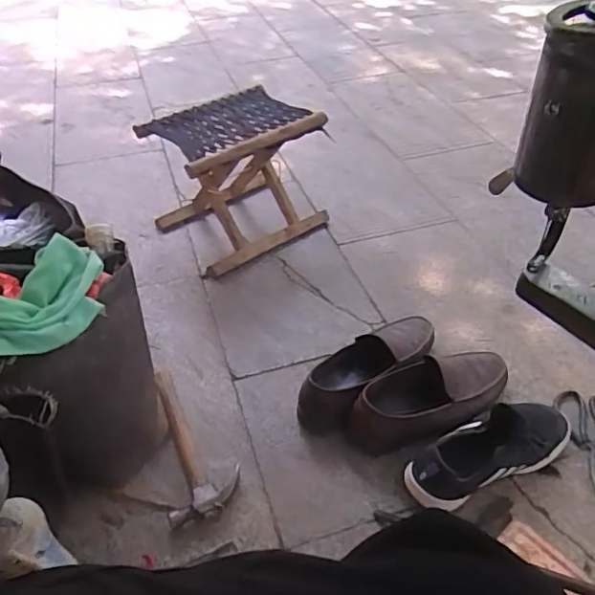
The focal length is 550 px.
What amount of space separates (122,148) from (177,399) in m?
0.97

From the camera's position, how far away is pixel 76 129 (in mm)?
1739

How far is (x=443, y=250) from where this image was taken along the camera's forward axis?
1.17 metres

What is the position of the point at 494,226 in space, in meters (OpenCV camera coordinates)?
(0.437, -0.158, 1.231)

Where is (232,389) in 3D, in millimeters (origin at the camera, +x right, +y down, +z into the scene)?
(-105, 150, 898)

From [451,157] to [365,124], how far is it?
335mm

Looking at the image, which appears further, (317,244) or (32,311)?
(317,244)

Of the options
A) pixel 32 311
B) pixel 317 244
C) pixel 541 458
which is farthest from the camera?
pixel 317 244

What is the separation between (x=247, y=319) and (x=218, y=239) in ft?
0.92

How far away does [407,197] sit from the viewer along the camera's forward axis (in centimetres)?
132.9

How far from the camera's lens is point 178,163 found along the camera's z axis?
1.52 meters

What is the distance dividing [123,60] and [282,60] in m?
0.68

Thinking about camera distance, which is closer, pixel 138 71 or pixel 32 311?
pixel 32 311

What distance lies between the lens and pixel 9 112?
1.89 meters

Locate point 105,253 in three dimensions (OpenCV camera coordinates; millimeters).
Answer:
(-278, -63, 803)

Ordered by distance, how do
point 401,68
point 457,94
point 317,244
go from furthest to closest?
point 401,68
point 457,94
point 317,244

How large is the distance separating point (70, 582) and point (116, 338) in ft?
1.54

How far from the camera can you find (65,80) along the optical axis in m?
2.16

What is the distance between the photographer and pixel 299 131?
1078 millimetres

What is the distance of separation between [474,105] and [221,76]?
3.161ft

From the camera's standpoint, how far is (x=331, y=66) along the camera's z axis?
84.01 inches

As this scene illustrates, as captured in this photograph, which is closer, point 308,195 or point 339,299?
point 339,299

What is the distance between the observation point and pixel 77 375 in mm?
719
